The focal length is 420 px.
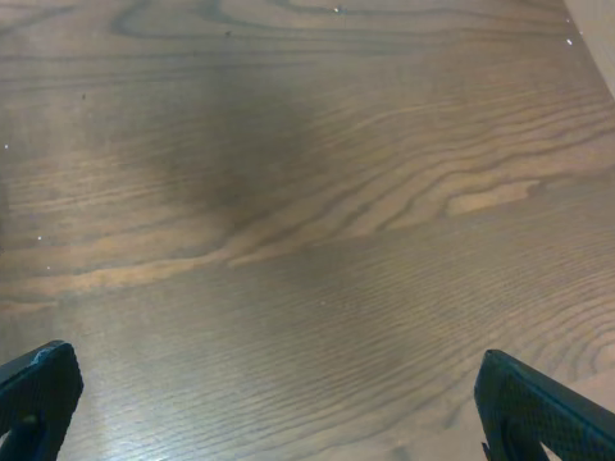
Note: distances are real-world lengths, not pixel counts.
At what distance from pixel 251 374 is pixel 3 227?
235 millimetres

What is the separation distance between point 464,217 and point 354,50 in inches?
8.29

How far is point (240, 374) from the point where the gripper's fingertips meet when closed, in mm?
255

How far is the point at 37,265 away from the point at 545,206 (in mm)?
487

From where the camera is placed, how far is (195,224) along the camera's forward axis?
0.356m

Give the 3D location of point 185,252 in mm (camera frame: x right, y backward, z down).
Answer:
(-104, -347, 19)

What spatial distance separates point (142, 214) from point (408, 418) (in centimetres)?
28.3

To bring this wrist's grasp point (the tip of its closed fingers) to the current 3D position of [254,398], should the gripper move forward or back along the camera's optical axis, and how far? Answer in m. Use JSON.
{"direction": "forward", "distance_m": 0.235}

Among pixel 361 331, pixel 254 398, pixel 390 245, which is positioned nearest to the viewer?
pixel 254 398

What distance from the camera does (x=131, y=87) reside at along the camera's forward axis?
0.376m

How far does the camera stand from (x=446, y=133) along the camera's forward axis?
0.450 meters

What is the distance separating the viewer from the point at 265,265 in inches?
14.26

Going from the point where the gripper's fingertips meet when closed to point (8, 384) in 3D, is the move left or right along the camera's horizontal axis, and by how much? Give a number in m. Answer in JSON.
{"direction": "left", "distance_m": 0.046}

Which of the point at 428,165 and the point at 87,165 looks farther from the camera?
the point at 428,165

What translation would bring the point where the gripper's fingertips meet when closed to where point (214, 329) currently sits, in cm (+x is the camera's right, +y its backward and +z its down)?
(-6.8, -24.1, 4.7)

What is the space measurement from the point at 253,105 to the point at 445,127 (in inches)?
8.07

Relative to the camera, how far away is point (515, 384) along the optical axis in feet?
0.273

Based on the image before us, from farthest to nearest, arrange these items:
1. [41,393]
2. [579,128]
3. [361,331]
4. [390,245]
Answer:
1. [579,128]
2. [390,245]
3. [361,331]
4. [41,393]

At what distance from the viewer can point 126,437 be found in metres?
0.299

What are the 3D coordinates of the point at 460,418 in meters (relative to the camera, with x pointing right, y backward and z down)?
(0.131, -0.369, 0.162)

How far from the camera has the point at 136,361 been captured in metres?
0.314

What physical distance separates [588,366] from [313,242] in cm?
28.8

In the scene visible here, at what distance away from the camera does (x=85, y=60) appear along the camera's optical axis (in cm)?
37.2

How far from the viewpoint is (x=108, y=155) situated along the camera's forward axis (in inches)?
13.89

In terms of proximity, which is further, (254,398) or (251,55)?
(251,55)

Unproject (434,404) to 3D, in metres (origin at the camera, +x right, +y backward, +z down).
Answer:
(0.109, -0.366, 0.149)

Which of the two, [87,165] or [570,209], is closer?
[87,165]
